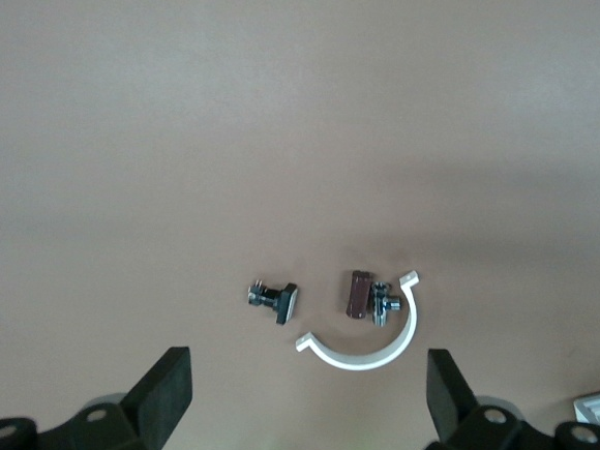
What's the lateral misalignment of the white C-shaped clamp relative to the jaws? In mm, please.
right 33 mm
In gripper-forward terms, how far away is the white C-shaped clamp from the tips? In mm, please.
about 399 mm
